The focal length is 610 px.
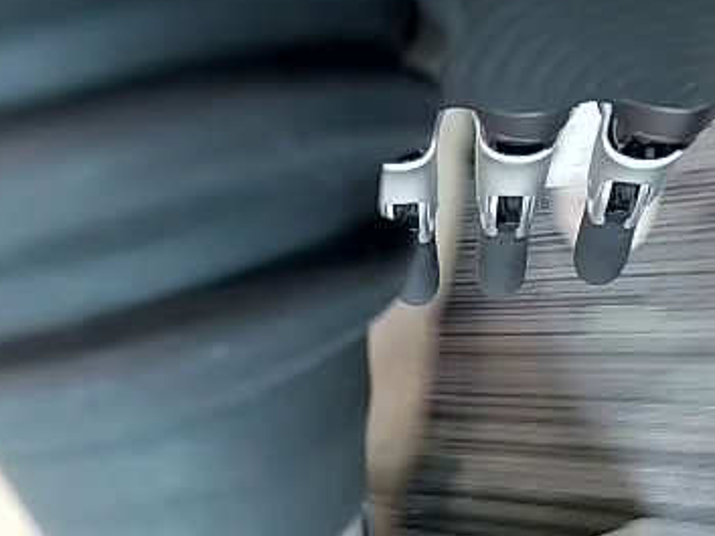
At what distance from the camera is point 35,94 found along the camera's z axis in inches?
2.06

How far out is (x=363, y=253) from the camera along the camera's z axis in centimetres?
6.6

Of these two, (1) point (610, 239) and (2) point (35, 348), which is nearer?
(2) point (35, 348)

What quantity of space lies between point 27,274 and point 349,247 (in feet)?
0.092

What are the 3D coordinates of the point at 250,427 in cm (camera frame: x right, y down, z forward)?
(-1.0, 1.6, 6.2)

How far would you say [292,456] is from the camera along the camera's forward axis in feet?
0.214

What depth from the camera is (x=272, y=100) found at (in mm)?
56

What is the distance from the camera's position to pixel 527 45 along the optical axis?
76 millimetres

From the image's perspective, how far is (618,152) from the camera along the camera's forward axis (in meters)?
0.125

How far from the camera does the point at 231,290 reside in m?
0.060

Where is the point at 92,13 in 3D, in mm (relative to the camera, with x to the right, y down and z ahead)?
(-19, -18, 51)

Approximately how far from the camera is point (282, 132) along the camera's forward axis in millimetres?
58

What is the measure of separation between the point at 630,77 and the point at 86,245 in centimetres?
6.9

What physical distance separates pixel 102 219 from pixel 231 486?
0.093ft

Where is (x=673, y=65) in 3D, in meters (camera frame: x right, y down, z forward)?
(0.043, -0.028, 0.081)

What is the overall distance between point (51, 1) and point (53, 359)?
0.028 metres

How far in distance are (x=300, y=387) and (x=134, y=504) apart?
20 millimetres

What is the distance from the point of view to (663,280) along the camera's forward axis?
531mm
